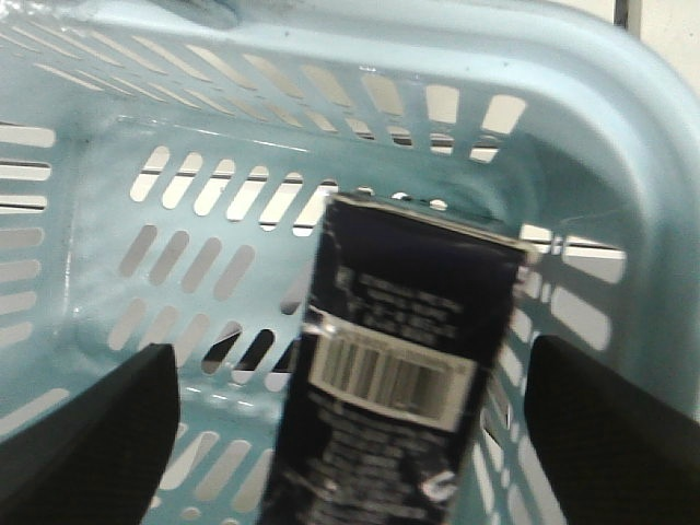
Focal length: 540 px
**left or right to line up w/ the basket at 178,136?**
left

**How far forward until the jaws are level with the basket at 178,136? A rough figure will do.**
Roughly 17 centimeters.

